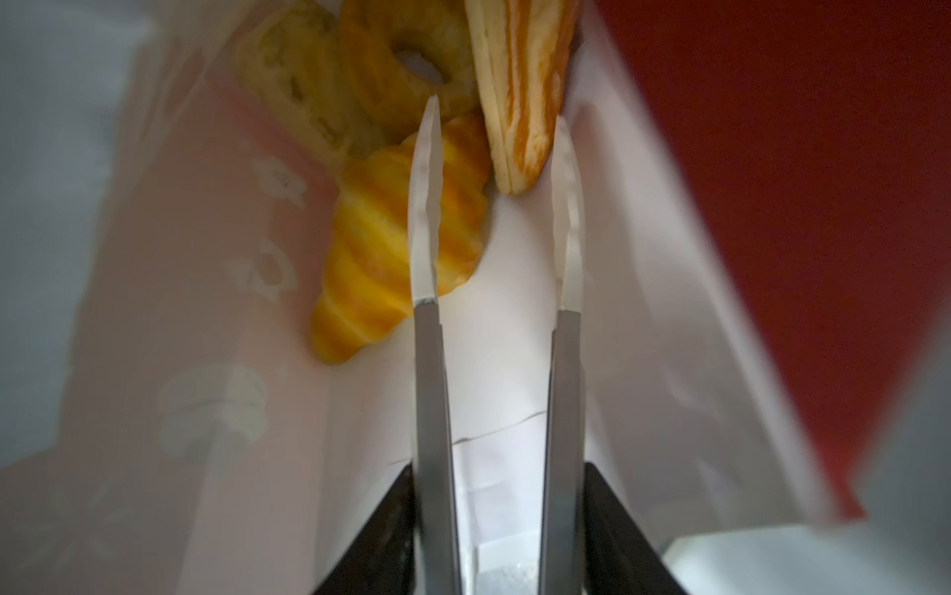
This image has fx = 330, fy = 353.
### Which way should I jog the tool to line it up with the triangular puff at <519, 77>, left or right?
Going by the photo, right.

### Please check if the fingers are aligned to the striped yellow croissant at <380, 258> within 3.7 centimetres.
No.

### displacement to the pale bun at <293, 77>, fingertip origin, gripper axes
Round it.
12 centimetres left, 10 centimetres up and 17 centimetres forward, gripper frame.

### In the end effector frame, what up/down move lines me up with the triangular puff at <519, 77>? Round it.
Go 10 centimetres up.

### Approach-axis distance from fingertips to the triangular puff at <519, 77>, please. Round it.
The triangular puff at <519, 77>: 12 centimetres.

### Tool tip moves 20 centimetres along its heading. Still short of the striped yellow croissant at <380, 258> afterwards?
No.

